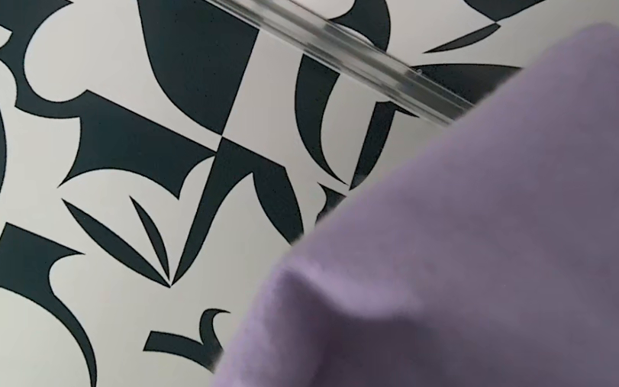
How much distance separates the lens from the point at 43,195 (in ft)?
1.583

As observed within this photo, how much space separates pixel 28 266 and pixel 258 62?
0.323 meters

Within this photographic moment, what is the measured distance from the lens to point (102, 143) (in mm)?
509

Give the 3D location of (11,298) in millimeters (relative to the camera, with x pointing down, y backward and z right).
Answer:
(97, -471, -293)

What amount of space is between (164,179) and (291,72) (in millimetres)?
194

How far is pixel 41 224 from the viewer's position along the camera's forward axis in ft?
1.583

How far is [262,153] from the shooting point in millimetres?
591

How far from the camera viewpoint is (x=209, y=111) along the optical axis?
22.13 inches

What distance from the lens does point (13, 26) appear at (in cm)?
46.7

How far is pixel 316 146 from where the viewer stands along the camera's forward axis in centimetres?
62.2

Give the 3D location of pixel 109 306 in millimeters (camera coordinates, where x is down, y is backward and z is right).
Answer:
(108, -514, -209)

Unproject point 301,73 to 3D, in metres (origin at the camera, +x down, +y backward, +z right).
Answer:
(-0.136, -0.614, -0.015)

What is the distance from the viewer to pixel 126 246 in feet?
1.710

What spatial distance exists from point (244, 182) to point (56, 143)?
209 mm

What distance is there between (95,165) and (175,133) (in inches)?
3.60

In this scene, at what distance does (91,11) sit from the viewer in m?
0.502

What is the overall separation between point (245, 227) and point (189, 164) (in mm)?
92

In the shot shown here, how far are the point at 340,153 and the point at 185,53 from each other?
0.218m
